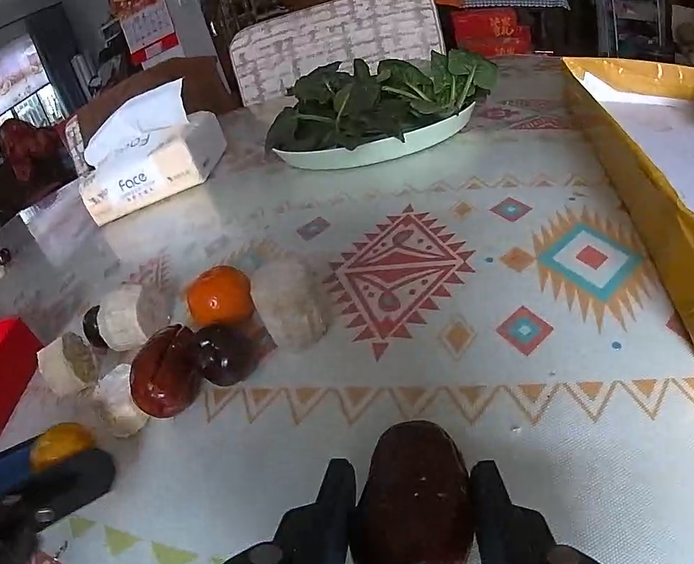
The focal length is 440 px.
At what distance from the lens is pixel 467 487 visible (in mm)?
100

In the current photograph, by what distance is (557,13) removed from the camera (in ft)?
8.04

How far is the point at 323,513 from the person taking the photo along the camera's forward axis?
0.09m

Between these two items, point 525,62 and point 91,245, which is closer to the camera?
point 91,245

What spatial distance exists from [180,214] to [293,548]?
329mm

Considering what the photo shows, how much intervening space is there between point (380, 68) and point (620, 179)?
19.7 centimetres

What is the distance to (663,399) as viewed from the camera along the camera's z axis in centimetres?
11.6

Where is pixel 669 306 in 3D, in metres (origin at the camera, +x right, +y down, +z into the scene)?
(0.131, 0.005, 0.144)

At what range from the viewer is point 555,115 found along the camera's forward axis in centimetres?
31.5

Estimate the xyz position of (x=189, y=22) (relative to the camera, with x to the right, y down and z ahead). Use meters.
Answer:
(-1.012, -1.640, 2.244)

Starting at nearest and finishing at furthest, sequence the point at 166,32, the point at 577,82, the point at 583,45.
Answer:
the point at 577,82 → the point at 166,32 → the point at 583,45

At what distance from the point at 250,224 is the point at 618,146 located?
23.0 cm

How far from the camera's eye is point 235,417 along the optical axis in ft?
0.55

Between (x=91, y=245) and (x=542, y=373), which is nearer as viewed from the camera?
(x=542, y=373)

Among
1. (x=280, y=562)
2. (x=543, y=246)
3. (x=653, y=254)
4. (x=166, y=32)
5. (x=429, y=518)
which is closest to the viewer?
(x=280, y=562)

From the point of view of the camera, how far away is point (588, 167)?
0.24 m

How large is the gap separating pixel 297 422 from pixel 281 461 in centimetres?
1.7

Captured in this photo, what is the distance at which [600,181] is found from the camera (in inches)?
8.84

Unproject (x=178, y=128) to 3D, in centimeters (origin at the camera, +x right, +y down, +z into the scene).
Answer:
(-16.2, -15.0, 37.8)

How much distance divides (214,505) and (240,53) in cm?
87.2

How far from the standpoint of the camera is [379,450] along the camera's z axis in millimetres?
113

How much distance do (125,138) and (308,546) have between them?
1.427 feet
